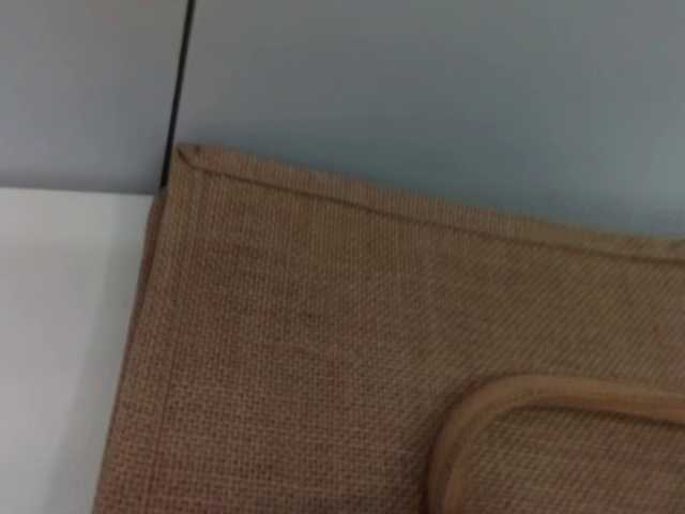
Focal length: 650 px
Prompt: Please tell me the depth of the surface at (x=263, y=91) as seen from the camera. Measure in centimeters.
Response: 26.8 cm

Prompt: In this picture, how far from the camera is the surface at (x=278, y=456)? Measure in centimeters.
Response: 21.9 cm

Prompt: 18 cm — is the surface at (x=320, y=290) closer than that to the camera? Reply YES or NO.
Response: NO

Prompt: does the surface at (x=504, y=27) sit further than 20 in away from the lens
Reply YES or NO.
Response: NO

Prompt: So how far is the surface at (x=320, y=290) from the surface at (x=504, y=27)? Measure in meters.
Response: 0.125 m

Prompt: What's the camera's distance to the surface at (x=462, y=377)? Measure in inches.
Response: 10.0 in

